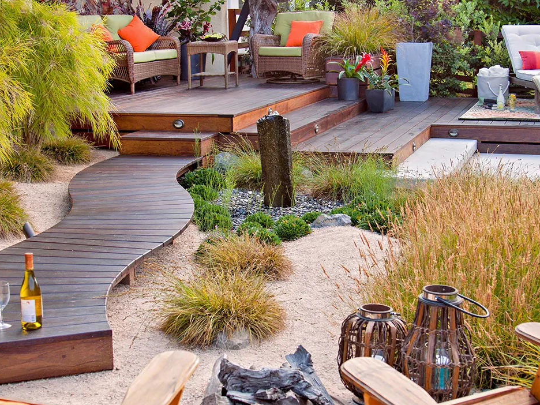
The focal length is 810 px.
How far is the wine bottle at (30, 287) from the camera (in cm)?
332.2
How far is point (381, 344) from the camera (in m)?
3.094
